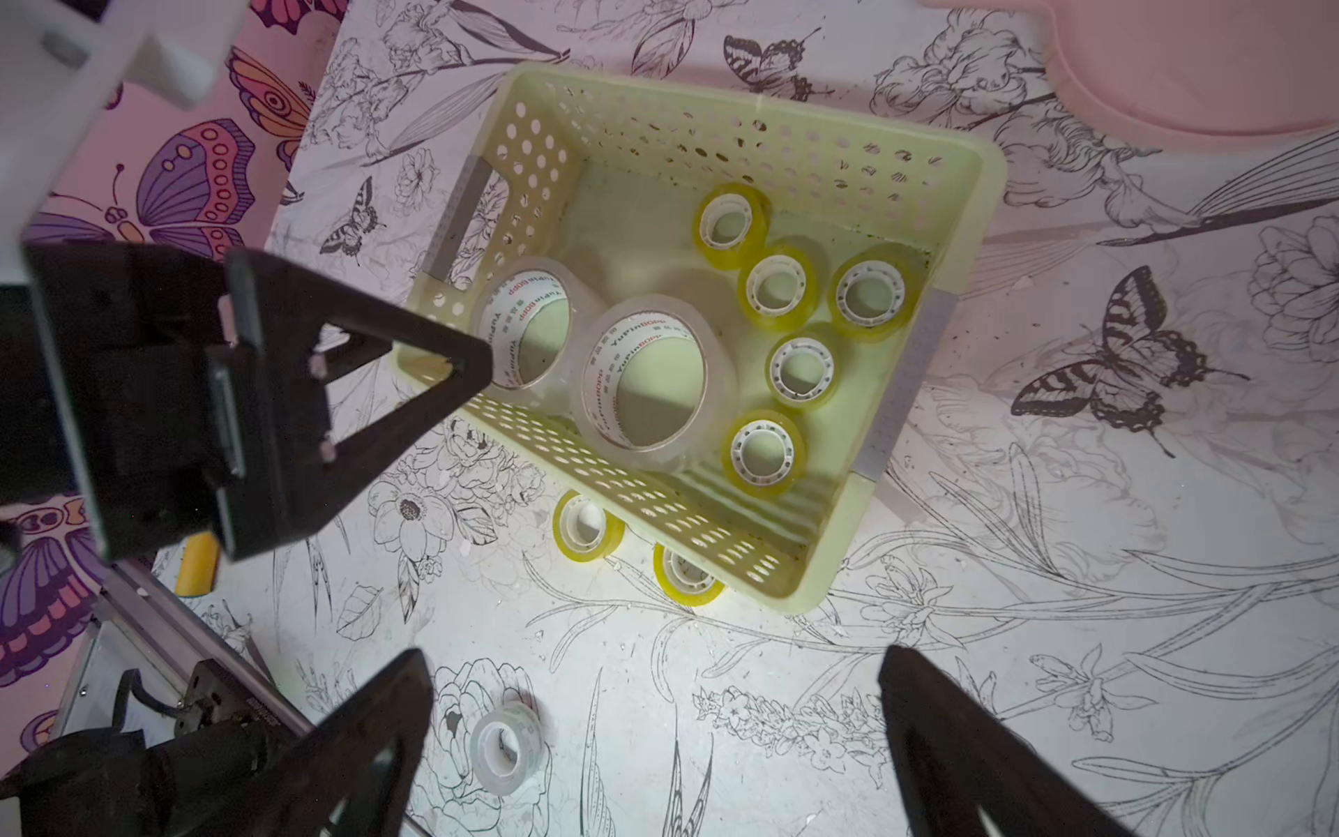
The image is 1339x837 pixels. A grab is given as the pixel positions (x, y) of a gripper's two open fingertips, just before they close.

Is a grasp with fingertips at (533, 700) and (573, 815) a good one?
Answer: No

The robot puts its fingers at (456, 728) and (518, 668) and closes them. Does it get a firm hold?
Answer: No

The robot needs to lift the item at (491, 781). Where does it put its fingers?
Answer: [[491, 693], [533, 799]]

